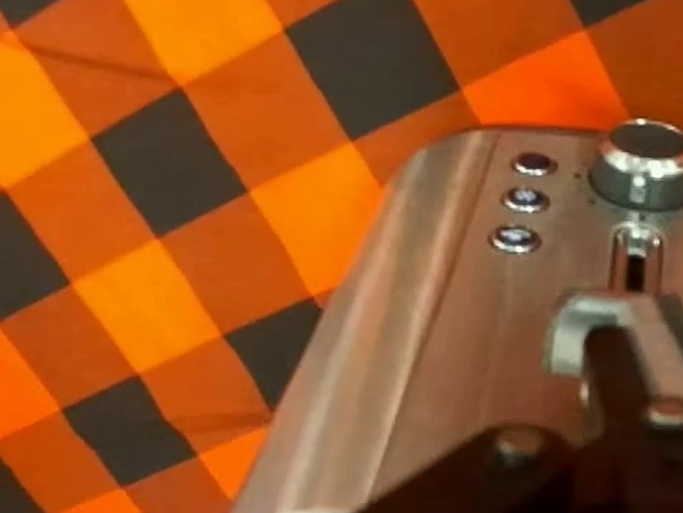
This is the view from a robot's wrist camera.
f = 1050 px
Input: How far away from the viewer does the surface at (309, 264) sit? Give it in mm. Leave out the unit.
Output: 355
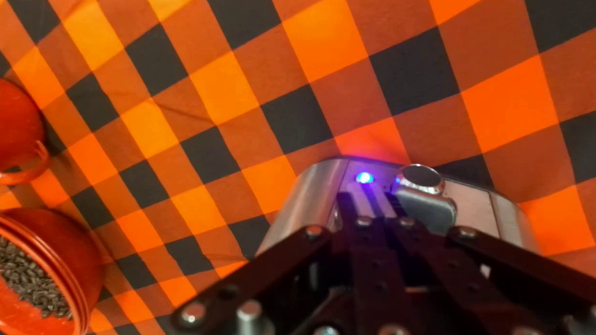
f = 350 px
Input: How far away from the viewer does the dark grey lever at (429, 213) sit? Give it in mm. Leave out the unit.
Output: 165
